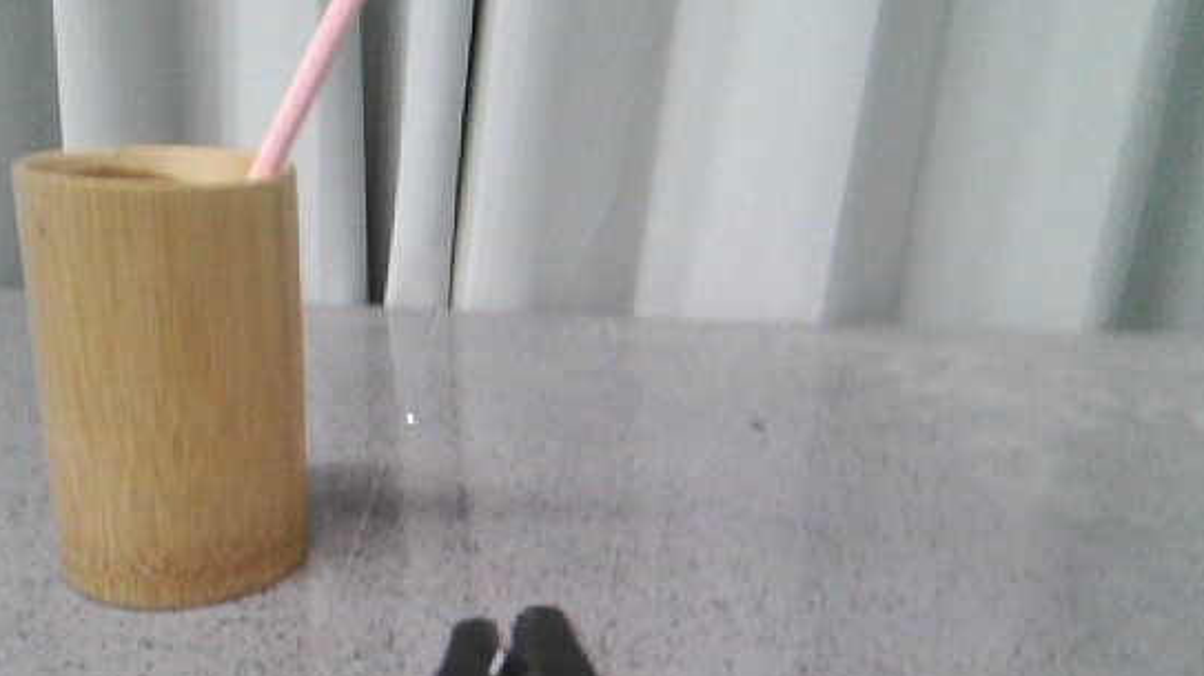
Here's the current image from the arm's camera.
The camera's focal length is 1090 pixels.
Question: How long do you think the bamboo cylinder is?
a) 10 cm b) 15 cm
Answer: b)

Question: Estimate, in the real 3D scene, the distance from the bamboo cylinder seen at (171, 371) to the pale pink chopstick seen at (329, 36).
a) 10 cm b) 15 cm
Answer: a)

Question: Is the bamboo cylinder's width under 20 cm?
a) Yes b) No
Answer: a)

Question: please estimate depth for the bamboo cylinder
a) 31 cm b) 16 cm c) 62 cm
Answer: a)

